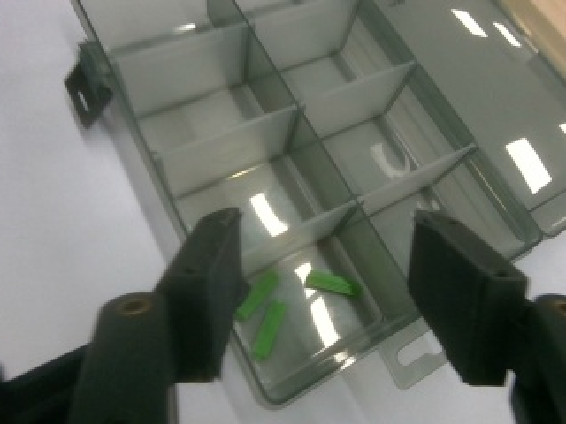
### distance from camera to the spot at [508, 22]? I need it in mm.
In this image, the depth of the spot at [508, 22] is roughly 254 mm.

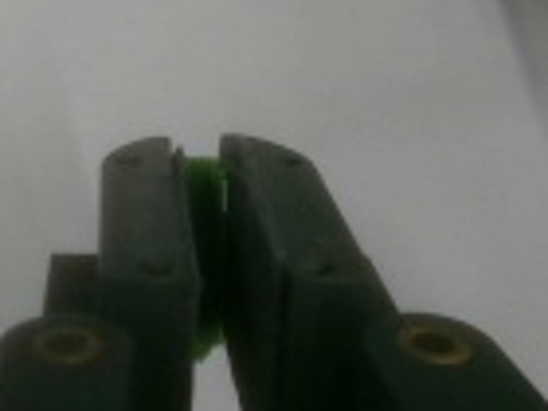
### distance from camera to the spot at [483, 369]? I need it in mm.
In this image, the depth of the spot at [483, 369] is roughly 71 mm.

